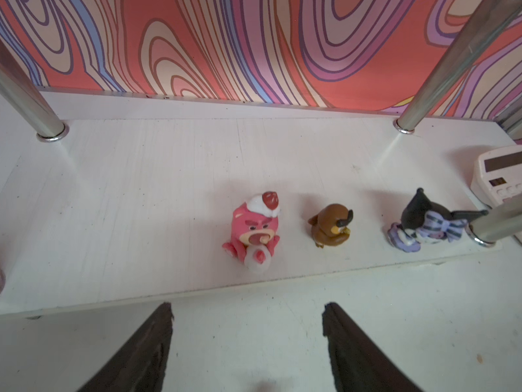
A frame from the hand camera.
Q1. If horizontal pixel positions are counted from the image's left edge, is the brown figurine at (330, 230)'s value smaller or larger than the gripper's?
A1. larger

Q2. Suppose a hand presses on the camera-view right side of the brown figurine at (330, 230) and shoves it sideways; will the brown figurine at (330, 230) go away from the gripper or toward the gripper?
A2. toward the gripper

